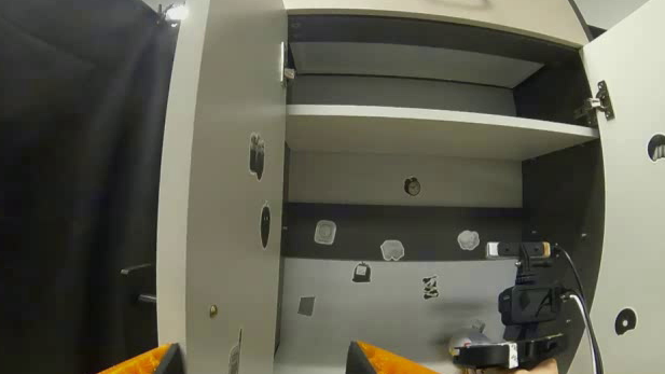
Q: Quick one: depth of the spot at 390,21?
A: 45.3 cm
Q: How far away from the viewer does the shoe cabinet at pixel 425,126 sit?
A: 46.2 cm
Q: Quick one: depth of the spot at 430,93?
A: 71.1 cm
Q: Can you tell how far the spot at 207,97 is from the camera?
A: 15.1 cm
Q: Less than 8 cm from the camera: is that where the spot at 199,245 is?
A: No
Q: If you stretched a string from the shoe cabinet at pixel 425,126 straight to the spot at 199,245, how long would it be?
A: 39.0 cm
Q: Determine whether the spot at 241,303 or the spot at 308,273 is closer to the camera.
A: The spot at 241,303
Q: The spot at 190,268 — depth?
A: 13.4 cm
